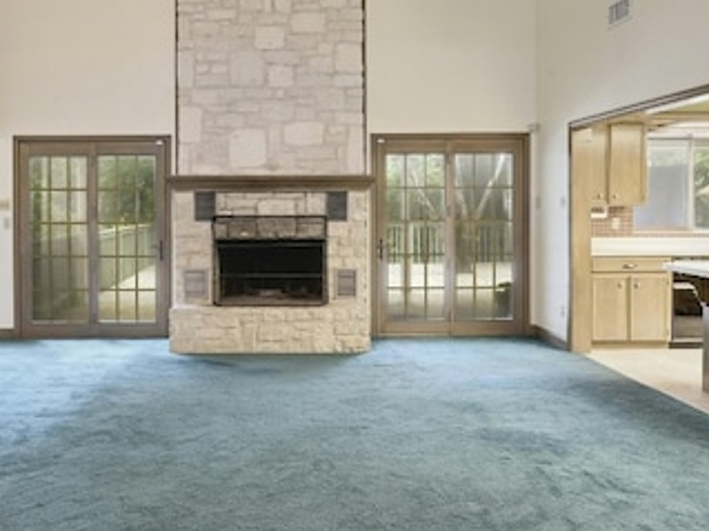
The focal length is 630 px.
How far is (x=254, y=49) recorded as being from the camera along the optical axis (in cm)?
632

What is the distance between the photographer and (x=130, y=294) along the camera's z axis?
6.63 m

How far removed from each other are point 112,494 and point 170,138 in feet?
14.0

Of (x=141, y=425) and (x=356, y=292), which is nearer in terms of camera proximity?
(x=141, y=425)

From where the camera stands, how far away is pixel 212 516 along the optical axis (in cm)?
287

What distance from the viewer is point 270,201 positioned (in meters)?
6.36

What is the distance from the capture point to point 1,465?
3284mm

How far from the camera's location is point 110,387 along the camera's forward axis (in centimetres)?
483

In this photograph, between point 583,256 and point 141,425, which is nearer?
point 141,425

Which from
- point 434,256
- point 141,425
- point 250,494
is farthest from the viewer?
point 434,256

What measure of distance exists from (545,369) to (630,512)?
2627 mm

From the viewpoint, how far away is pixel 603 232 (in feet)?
23.6

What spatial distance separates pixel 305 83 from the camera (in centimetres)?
643

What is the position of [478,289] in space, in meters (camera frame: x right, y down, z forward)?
(1.29, 0.23, 7.16)

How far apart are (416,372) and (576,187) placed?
2.42m

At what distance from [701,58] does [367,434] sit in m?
3.29

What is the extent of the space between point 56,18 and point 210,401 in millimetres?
4414

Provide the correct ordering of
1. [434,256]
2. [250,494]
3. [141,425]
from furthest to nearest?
[434,256], [141,425], [250,494]

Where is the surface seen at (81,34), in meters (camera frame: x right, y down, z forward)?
(-2.90, -2.45, 6.17)

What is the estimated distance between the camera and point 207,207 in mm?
6249

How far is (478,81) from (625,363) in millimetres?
3096

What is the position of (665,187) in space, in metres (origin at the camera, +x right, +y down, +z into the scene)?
(3.39, -0.91, 7.54)

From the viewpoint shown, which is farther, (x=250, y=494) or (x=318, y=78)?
(x=318, y=78)
